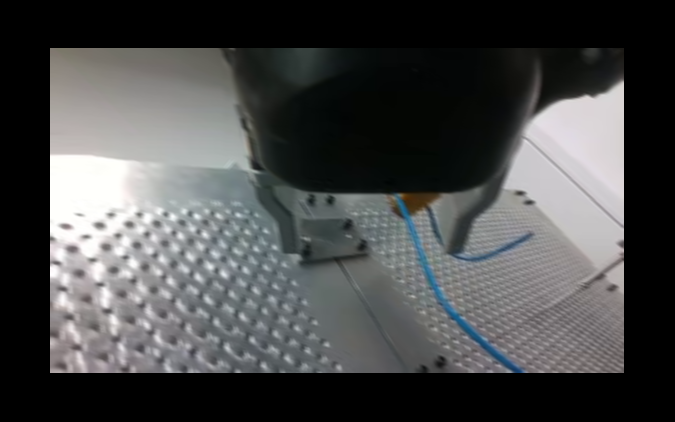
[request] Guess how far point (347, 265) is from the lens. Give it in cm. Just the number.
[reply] 41.0
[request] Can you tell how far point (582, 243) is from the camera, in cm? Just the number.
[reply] 130.0
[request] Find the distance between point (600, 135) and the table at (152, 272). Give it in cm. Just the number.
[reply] 147.6
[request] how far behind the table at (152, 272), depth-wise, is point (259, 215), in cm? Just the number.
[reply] 10.6
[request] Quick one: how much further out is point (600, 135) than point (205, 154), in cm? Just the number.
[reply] 91.4
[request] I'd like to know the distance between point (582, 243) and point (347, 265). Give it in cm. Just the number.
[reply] 116.6
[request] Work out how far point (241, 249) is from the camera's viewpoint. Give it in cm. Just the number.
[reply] 34.5
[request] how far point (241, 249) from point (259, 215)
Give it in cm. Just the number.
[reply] 5.4
